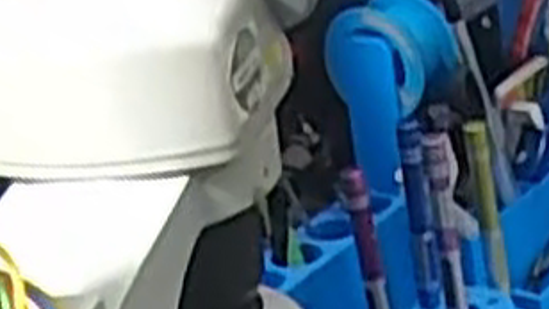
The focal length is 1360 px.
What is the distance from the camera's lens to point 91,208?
407 mm

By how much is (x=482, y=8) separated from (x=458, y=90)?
4.35 inches

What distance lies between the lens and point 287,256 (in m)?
0.60

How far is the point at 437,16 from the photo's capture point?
23.62 inches

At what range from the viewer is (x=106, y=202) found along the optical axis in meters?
0.41

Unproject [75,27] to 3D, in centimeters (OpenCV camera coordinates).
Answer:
(-6.2, -4.0, 42.8)

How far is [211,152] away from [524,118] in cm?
31.5

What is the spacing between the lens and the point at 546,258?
64.8cm

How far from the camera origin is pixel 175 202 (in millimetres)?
398

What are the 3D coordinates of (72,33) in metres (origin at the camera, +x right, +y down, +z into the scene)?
(-0.063, -0.038, 0.429)

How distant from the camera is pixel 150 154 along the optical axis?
39.7cm

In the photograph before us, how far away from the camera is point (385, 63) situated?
0.60m

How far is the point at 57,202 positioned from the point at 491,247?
0.23 metres

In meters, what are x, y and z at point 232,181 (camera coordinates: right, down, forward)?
(-0.012, 0.008, 0.400)

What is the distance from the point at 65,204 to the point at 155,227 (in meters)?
0.03

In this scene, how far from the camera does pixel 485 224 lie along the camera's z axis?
57.6 cm

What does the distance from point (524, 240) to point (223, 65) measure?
0.31m

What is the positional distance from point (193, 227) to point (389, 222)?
22.2 cm
